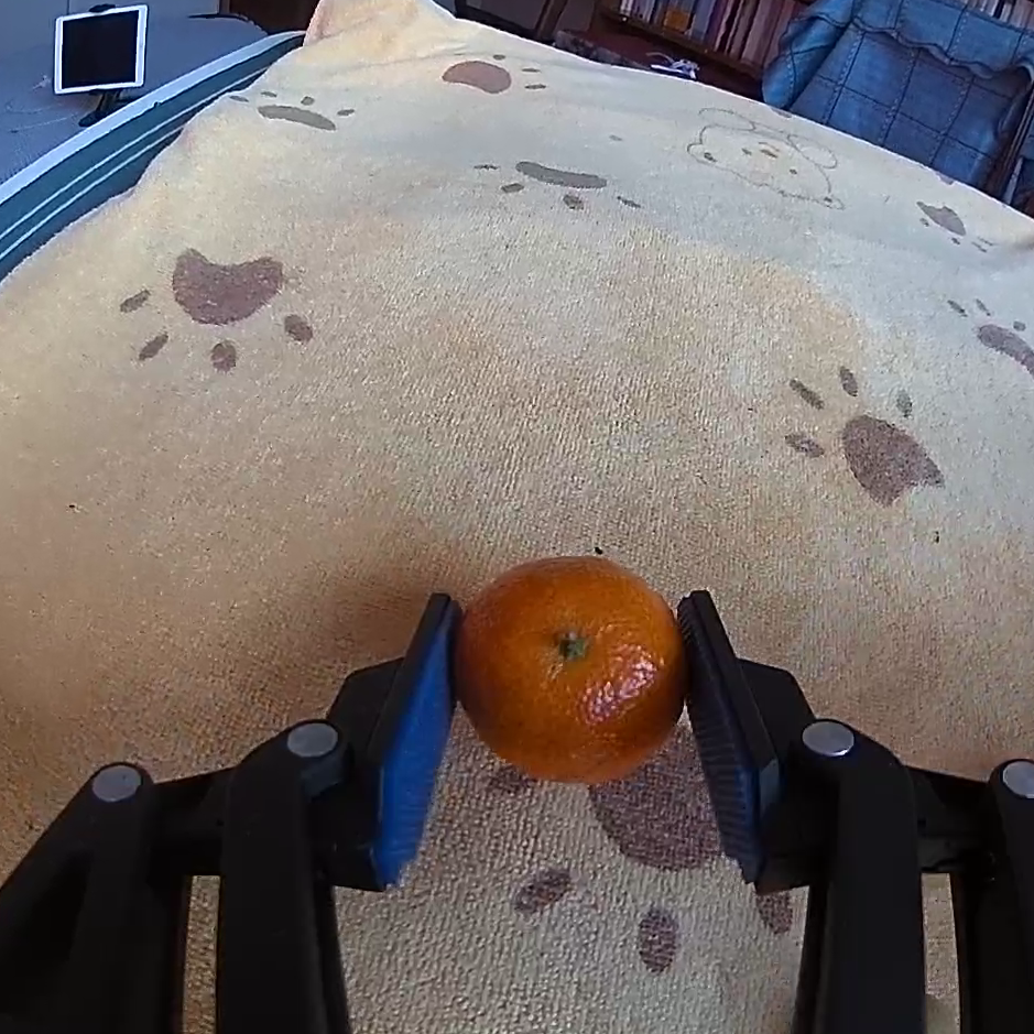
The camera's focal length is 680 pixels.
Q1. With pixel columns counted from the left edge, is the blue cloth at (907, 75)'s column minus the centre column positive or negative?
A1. positive

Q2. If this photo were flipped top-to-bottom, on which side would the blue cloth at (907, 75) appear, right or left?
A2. right

